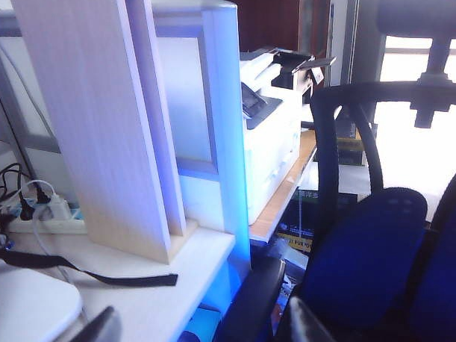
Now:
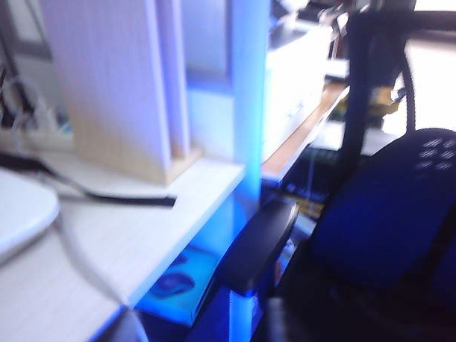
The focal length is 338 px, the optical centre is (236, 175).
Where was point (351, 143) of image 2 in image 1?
[328, 200]
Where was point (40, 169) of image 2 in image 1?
[61, 264]
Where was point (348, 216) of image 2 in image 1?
[331, 268]
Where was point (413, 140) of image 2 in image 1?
[379, 200]
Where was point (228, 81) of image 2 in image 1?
[214, 168]
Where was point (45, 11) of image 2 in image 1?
[56, 131]
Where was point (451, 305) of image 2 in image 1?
[431, 340]
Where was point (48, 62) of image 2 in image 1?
[56, 153]
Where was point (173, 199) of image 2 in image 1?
[175, 276]
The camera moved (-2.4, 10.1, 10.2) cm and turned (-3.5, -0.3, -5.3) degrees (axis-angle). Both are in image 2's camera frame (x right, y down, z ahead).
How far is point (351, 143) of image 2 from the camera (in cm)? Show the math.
In image 1: (328, 200)
Lens distortion: small
Without the rotation = (328, 200) rotated by (3.5, 0.3, 5.3) degrees = (328, 188)
Disparity in y = 188 − 143 = 45 px
Pixels from centre = 188 − 175 = 13 px
Depth = (focal length × move down − pixels from centre × move ahead) ÷ disparity = (338 × 10.1 − 13 × 10.2) ÷ 45 = (3413.8 − 132.6) ÷ 45 = 3281.2 ÷ 45 = 72.9 cm
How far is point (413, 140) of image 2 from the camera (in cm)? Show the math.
In image 1: (379, 200)
Lens distortion: small
Without the rotation = (379, 200) rotated by (3.5, 0.3, 5.3) degrees = (379, 193)
Disparity in y = 193 − 140 = 53 px
Pixels from centre = 193 − 175 = 18 px
Depth = (focal length × move down − pixels from centre × move ahead) ÷ disparity = (338 × 10.1 − 18 × 10.2) ÷ 53 = (3413.8 − 183.6) ÷ 53 = 3230.2 ÷ 53 = 60.9 cm
